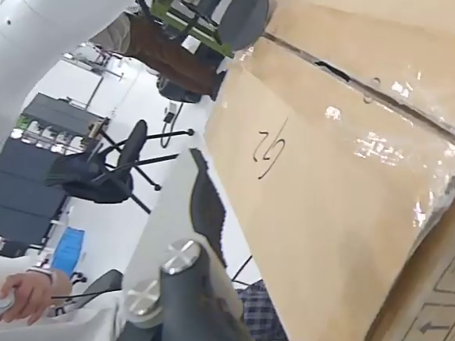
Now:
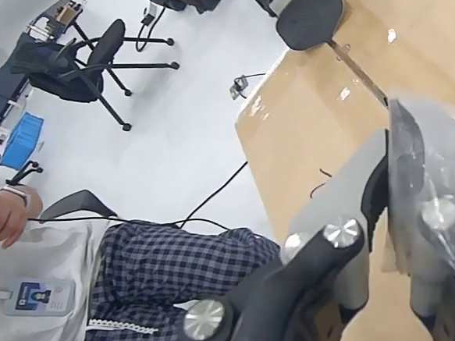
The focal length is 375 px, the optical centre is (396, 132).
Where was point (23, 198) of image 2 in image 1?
[49, 276]
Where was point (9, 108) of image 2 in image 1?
[53, 227]
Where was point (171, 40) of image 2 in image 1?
[191, 131]
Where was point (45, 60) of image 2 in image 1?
[78, 169]
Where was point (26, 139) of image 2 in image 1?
[69, 252]
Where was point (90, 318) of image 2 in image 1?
out of view
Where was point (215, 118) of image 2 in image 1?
hidden
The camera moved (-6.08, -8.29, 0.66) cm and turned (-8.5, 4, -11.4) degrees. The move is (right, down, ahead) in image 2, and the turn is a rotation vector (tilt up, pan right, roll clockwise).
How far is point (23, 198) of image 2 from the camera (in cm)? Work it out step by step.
Match in image 1: (49, 276)
Lens distortion: too large to triangulate
Estimated depth ≈ 65.1 cm
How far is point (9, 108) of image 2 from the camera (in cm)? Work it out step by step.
Match in image 1: (53, 227)
Lens distortion: too large to triangulate
Estimated depth ≈ 397.1 cm
